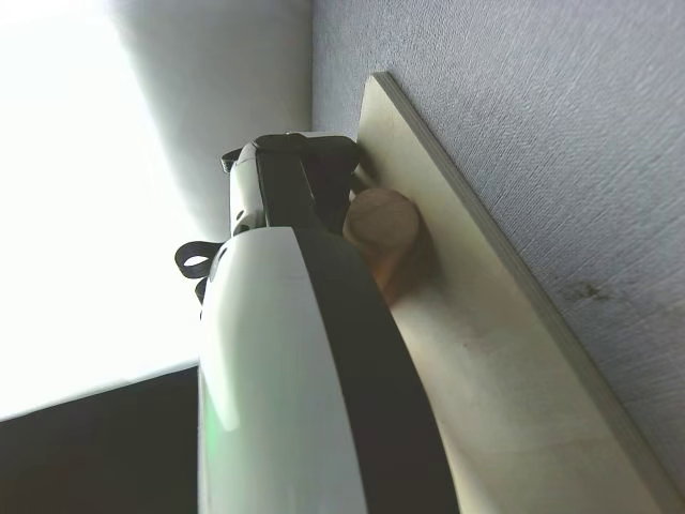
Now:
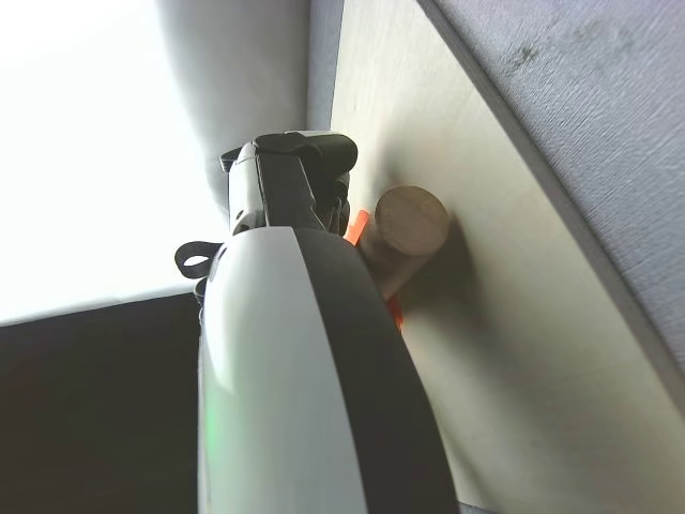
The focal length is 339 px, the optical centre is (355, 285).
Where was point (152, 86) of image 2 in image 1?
[155, 195]
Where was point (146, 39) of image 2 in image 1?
[146, 156]
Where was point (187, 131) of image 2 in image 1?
[192, 229]
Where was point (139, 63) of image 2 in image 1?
[141, 177]
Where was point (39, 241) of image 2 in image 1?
[47, 340]
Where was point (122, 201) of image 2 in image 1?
[129, 295]
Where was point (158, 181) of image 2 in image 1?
[165, 274]
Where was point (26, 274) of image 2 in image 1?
[35, 370]
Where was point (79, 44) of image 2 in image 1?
[78, 166]
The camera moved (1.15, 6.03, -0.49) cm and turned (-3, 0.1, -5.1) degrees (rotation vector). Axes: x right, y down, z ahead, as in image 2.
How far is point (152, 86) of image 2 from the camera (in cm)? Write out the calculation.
Same point in image 1: (155, 195)
Lens distortion: too large to triangulate
Depth by eye ≈ 25.9 cm
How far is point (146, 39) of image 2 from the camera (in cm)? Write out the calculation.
Same point in image 1: (146, 156)
Lens distortion: too large to triangulate
Depth by eye ≈ 23.0 cm
